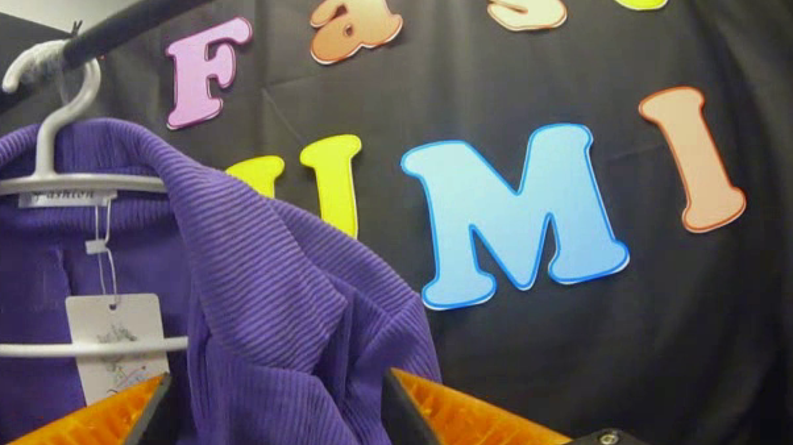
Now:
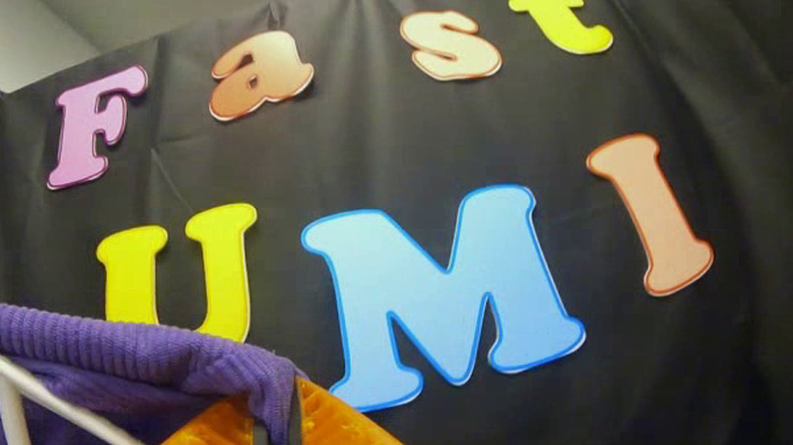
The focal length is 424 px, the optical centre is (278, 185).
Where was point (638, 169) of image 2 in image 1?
[683, 117]
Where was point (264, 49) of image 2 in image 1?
[355, 0]
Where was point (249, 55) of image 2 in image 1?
[343, 6]
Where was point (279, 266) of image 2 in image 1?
[382, 187]
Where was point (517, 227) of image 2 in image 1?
[576, 160]
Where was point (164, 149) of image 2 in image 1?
[273, 90]
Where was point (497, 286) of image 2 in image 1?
[558, 208]
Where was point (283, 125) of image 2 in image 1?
[378, 68]
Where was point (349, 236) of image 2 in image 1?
[439, 161]
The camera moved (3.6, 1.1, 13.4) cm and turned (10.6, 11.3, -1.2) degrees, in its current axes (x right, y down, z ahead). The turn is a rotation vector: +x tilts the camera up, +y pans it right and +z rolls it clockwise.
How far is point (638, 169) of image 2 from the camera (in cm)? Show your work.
In image 1: (683, 117)
Lens distortion: too large to triangulate
Estimated depth ~ 48.2 cm
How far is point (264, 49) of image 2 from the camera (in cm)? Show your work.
In image 1: (355, 0)
Lens distortion: too large to triangulate
Estimated depth ~ 90.4 cm
